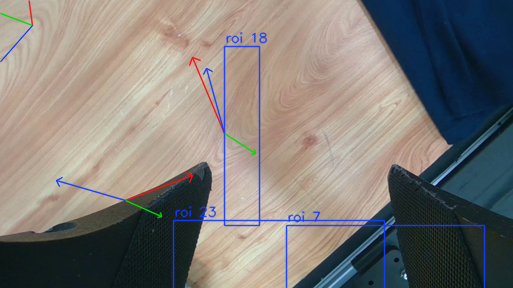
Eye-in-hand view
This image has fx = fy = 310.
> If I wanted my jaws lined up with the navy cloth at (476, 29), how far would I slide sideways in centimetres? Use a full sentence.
Measured left/right from the fingertips, the navy cloth at (476, 29) sits 18.0 centimeters to the right.
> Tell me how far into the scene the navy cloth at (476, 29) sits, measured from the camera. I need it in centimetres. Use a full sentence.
Seen from the camera, the navy cloth at (476, 29) lies at a depth of 31.3 centimeters.
